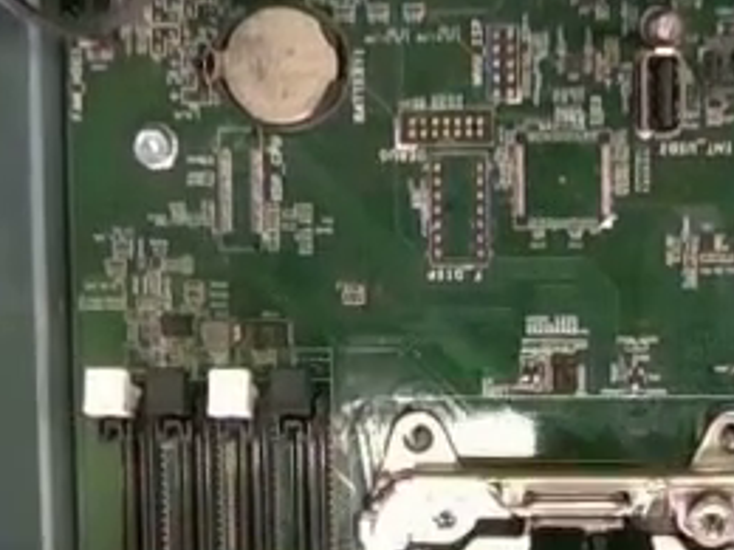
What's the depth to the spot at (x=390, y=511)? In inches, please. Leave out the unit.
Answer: 8.1
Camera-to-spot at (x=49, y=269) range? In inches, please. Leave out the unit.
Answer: 8.1
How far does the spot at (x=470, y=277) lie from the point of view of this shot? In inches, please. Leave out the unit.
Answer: 7.9
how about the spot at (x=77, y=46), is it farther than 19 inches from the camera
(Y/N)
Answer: N.
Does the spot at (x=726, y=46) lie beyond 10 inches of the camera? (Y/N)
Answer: N.
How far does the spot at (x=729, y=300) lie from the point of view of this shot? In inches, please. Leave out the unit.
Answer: 7.6
